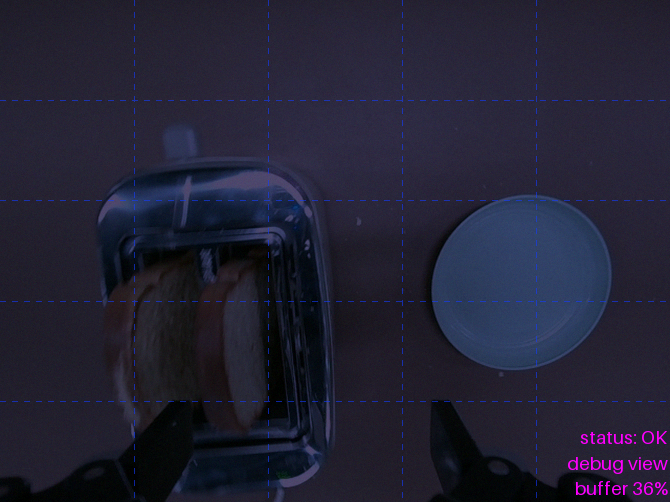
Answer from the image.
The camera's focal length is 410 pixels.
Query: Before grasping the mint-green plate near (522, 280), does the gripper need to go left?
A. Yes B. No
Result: B
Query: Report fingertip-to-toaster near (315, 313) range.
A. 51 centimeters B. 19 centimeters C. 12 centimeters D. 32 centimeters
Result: C
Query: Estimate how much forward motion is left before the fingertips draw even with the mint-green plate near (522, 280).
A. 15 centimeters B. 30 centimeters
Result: B
